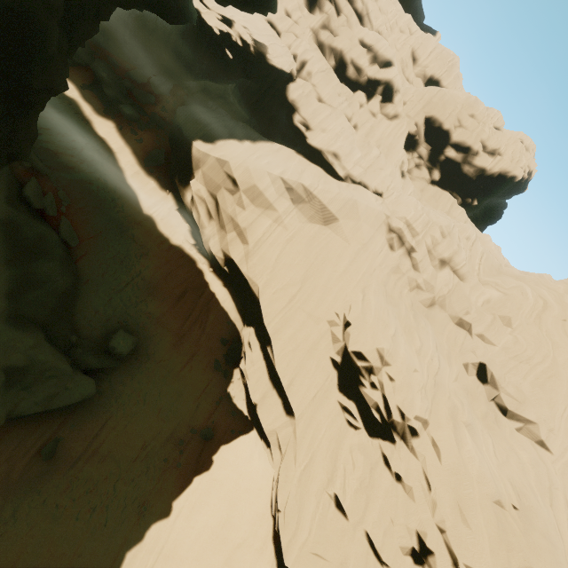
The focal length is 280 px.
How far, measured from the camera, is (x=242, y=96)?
26219mm

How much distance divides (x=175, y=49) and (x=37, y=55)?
765 inches

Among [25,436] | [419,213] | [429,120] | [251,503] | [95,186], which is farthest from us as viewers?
[429,120]

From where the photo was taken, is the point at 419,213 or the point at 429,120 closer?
the point at 419,213

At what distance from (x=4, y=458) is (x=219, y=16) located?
26.9 m

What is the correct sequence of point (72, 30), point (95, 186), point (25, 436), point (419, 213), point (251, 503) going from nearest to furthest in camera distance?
point (72, 30) → point (25, 436) → point (251, 503) → point (95, 186) → point (419, 213)

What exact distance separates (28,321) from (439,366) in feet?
70.0

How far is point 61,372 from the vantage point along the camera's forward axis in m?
11.6

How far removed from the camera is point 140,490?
13945mm

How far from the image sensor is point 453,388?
58.2ft

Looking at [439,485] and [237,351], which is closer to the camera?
[439,485]

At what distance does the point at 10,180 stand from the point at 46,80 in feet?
19.8

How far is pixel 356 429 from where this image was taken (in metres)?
17.1

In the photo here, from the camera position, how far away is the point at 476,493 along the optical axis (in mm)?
13523

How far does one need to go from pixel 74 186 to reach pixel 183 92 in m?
16.0

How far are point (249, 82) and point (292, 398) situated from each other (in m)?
26.2

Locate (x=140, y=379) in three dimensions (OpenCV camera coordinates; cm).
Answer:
(-790, 526, 1565)

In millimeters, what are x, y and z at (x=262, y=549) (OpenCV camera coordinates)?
(-1082, 13227, 14133)

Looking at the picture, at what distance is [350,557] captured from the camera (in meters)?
13.5

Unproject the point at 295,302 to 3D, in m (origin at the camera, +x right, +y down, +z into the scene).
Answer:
(0.78, 1.18, 18.45)

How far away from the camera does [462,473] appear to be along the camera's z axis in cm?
1406

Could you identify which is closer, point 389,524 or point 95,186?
point 389,524

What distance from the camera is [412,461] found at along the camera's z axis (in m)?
15.4
